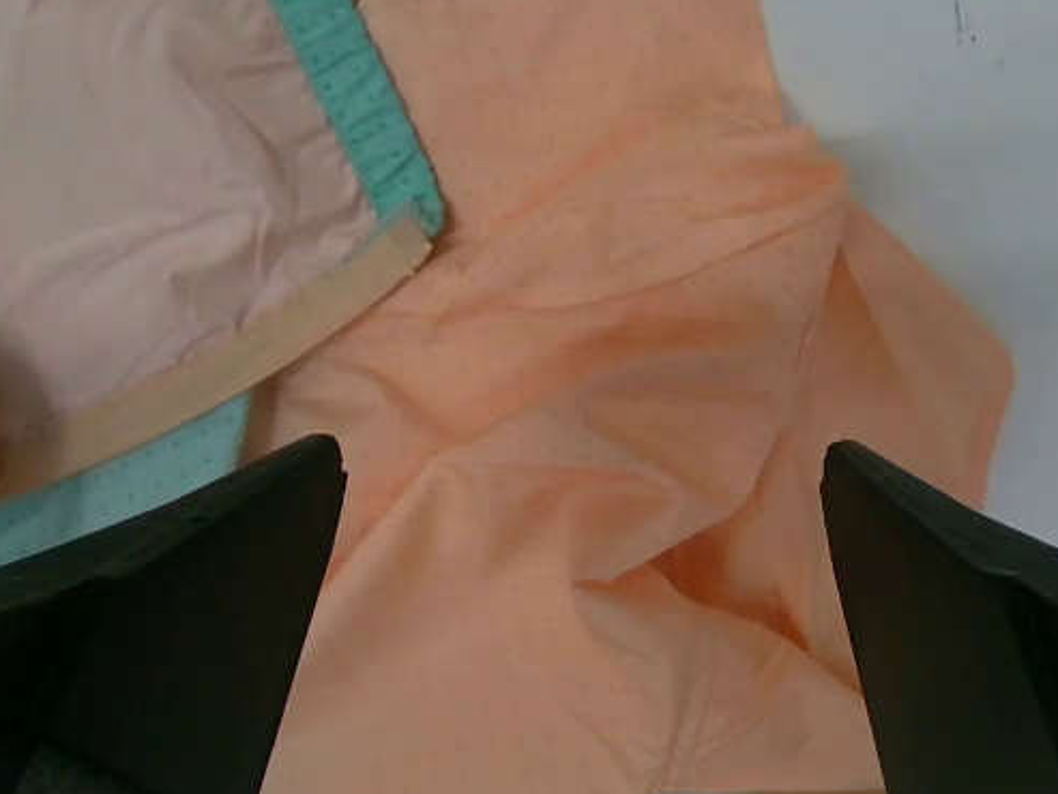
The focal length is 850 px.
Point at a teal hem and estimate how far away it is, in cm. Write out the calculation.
Position in the image: (350, 54)
Opposite edges: (295, 49), (360, 22)
Apparent size = sqrt((360 - 295)^2 + (49 - 22)^2) = 70 px
Real size: about 2.1 cm
Depth = focal length * real size / apparent size = 850 * 2.1 / 70 = 25.5 cm
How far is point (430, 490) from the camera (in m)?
0.244
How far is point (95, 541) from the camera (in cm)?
9.4
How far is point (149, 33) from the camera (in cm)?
22.9
